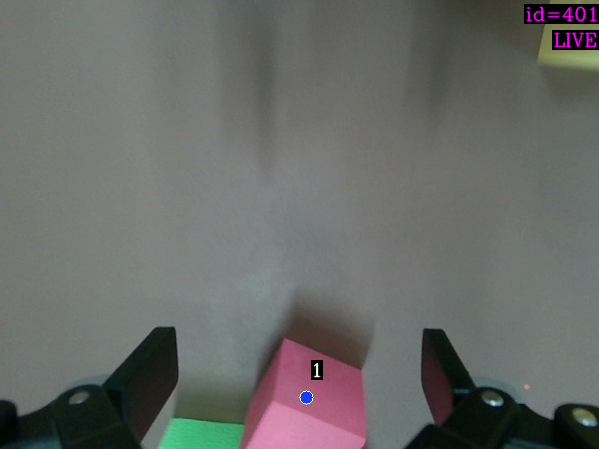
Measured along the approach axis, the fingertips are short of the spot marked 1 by 6.7cm.
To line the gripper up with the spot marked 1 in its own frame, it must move 5.9cm down.
